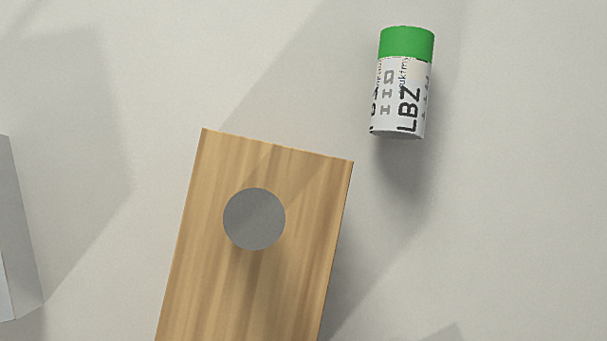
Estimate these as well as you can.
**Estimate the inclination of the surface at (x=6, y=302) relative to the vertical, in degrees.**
88

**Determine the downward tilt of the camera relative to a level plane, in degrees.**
82

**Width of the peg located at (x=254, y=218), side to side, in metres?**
0.019

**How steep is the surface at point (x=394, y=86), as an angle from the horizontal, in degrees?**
31

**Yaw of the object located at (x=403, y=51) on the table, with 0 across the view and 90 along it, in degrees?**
83

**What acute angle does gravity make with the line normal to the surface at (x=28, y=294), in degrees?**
90

